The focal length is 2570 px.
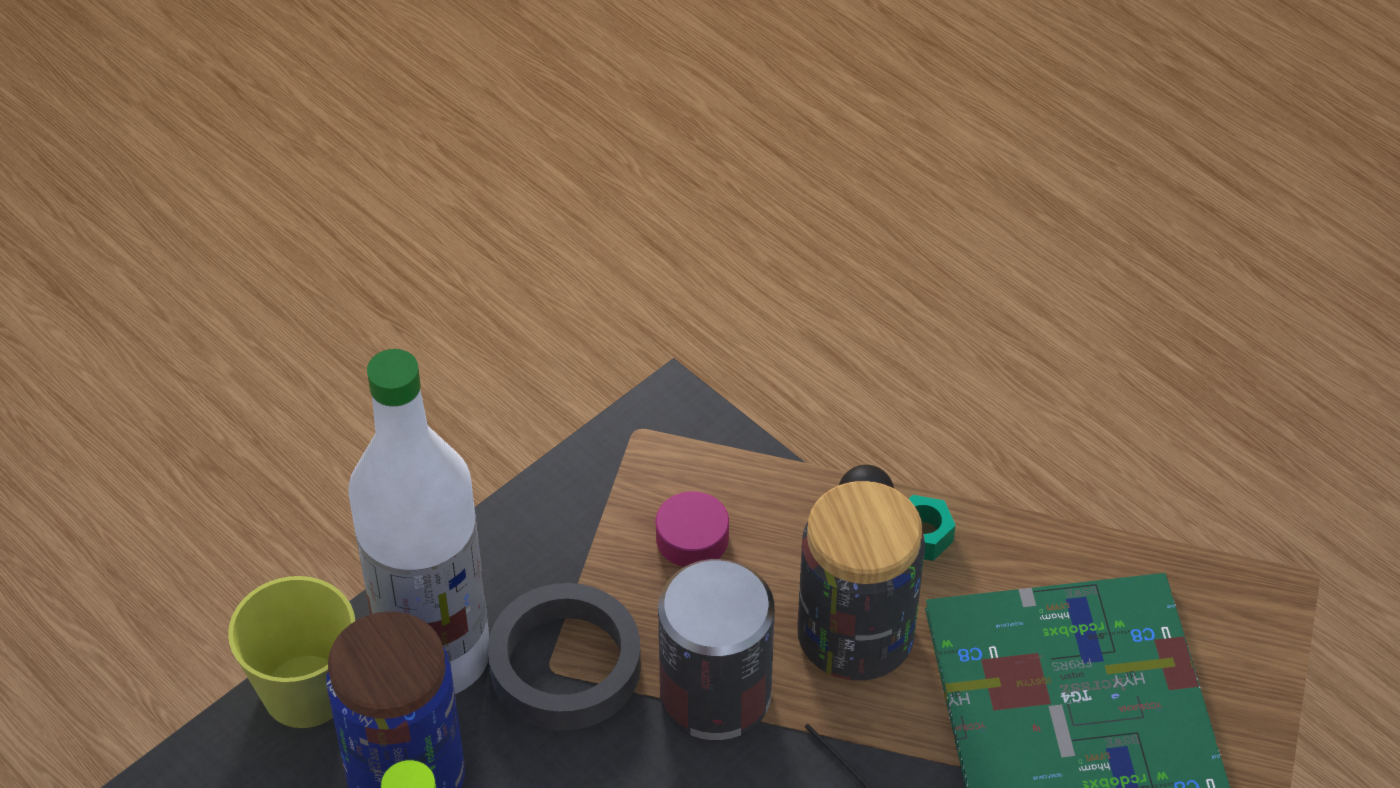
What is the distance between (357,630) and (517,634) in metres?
0.181

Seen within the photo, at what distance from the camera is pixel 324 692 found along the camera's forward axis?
5.443ft

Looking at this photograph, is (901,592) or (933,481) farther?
(933,481)

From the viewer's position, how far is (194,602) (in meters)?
2.758

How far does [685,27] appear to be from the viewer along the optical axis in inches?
130.63

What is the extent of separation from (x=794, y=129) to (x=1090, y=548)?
4.894 ft

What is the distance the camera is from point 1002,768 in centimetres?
166.3

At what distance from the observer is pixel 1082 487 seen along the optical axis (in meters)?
2.855

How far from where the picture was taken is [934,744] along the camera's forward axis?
1686 mm

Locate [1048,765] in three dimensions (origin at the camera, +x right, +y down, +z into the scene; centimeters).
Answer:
(22.6, 24.1, 166.4)

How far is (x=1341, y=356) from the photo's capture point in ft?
9.753

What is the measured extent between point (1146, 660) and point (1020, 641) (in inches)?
3.32

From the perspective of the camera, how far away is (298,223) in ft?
10.181

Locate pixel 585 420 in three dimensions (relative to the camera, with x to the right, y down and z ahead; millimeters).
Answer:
(-130, 30, 2914)

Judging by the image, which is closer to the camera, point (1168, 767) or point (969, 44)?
point (1168, 767)

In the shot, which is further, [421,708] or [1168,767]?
[1168,767]

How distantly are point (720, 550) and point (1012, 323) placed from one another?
4.248 feet
